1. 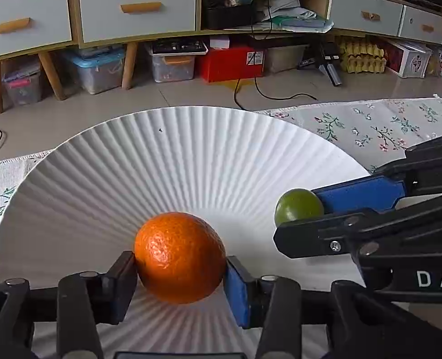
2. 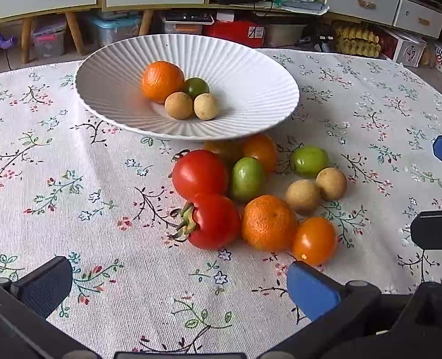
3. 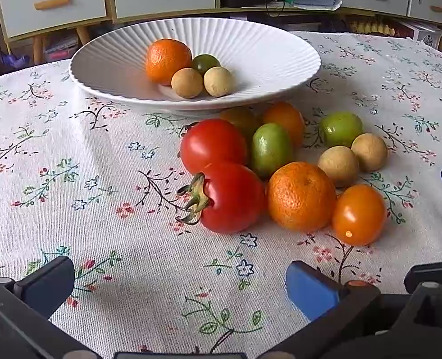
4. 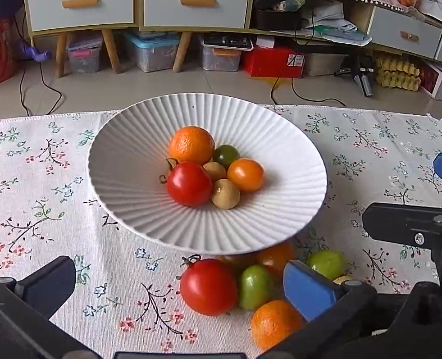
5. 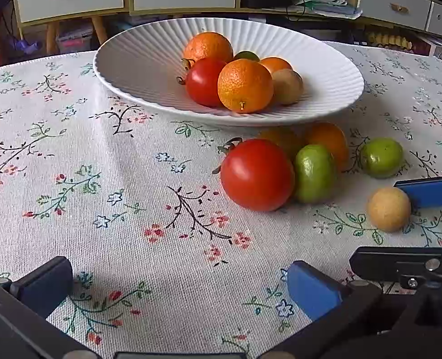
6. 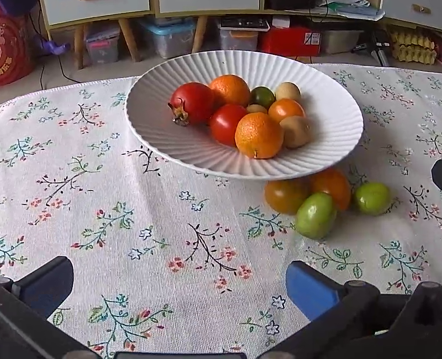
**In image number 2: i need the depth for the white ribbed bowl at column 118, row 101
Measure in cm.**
27.5cm

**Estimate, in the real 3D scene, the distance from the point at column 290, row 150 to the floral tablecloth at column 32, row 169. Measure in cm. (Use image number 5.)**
15.9cm

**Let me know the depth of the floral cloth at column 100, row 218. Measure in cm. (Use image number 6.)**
23.1cm

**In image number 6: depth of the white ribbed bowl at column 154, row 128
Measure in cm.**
25.5cm

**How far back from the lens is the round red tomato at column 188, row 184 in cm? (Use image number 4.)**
26.4cm

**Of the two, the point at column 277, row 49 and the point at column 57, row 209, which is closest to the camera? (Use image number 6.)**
the point at column 57, row 209

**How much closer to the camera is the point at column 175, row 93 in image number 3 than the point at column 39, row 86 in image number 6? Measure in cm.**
76.9cm

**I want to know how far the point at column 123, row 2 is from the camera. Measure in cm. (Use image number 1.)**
83.3cm

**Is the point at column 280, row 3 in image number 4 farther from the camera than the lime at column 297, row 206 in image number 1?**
yep

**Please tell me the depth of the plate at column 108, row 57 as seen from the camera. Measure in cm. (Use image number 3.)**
27.4cm

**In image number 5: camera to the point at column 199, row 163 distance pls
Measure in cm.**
20.5cm

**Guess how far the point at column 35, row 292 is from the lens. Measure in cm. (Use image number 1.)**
8.6cm

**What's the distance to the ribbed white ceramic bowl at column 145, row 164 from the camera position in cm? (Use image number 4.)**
29.5cm

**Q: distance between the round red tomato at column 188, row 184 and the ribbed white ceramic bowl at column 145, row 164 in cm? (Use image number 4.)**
5.5cm

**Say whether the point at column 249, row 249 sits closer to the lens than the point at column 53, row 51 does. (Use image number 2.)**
yep

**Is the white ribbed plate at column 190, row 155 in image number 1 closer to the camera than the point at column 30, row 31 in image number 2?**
yep

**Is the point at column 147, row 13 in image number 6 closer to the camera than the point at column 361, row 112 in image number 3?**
nope

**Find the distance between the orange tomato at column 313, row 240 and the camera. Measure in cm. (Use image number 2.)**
20.0cm

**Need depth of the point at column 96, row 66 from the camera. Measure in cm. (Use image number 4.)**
110.1cm

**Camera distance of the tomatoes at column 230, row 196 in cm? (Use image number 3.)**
15.5cm

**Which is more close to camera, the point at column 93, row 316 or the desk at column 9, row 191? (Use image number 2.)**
the point at column 93, row 316

